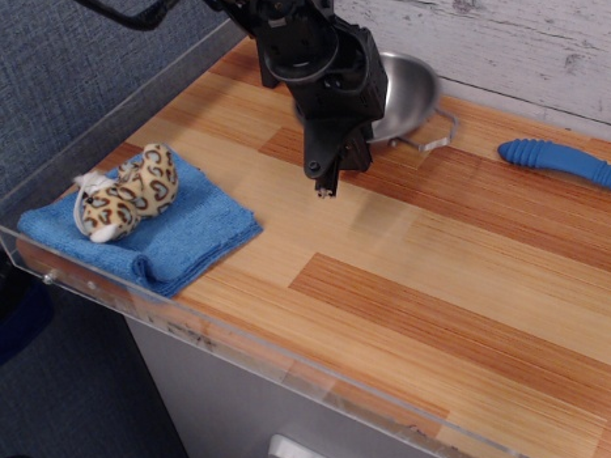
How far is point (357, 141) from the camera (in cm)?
46.8
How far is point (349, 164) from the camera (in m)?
0.49
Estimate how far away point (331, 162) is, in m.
0.45
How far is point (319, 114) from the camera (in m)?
0.45
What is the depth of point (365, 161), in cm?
48.7
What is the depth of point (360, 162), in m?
0.48
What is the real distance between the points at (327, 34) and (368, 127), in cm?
9.7
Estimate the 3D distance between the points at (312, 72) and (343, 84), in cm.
1.9
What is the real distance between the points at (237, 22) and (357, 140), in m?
0.11
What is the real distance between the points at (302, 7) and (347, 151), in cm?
10.4
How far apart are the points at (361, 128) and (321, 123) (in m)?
0.06
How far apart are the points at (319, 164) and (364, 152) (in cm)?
5.5
